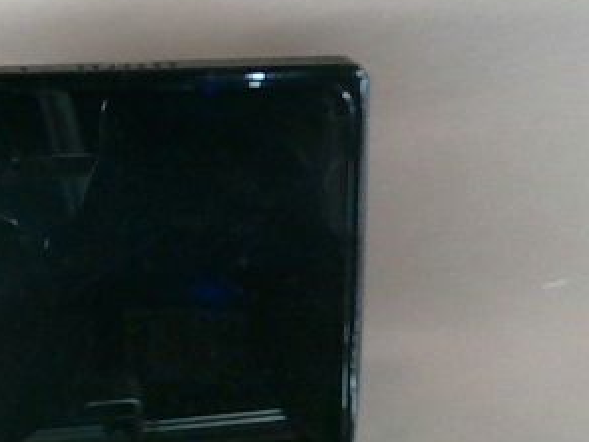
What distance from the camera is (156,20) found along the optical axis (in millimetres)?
169

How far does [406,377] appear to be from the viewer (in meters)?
0.20

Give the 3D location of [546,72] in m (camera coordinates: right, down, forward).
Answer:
(0.057, -0.034, 0.180)

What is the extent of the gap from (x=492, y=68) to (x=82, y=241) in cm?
10.6

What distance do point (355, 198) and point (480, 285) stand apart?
8.6cm

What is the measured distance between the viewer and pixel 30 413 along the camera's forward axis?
0.12 m

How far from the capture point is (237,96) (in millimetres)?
112

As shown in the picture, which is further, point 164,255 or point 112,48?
point 112,48

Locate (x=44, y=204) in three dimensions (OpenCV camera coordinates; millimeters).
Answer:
(-38, -3, 113)

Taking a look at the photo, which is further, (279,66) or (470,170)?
(470,170)

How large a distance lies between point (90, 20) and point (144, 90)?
67 millimetres

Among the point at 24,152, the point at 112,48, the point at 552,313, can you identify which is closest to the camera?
the point at 24,152

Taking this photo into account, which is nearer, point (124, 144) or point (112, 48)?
point (124, 144)

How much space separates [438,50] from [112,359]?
0.334 ft

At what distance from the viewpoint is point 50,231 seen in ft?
0.38

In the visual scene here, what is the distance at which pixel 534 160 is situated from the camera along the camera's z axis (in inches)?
7.37

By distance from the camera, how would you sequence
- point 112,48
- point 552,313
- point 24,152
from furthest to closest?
point 552,313 → point 112,48 → point 24,152

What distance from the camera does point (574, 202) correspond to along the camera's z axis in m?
0.19

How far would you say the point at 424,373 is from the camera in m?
0.20

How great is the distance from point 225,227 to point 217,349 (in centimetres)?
2.1

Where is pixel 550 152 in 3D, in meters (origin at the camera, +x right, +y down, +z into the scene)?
(0.059, -0.016, 0.187)

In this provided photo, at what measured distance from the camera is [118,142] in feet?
0.37

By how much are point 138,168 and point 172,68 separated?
16mm
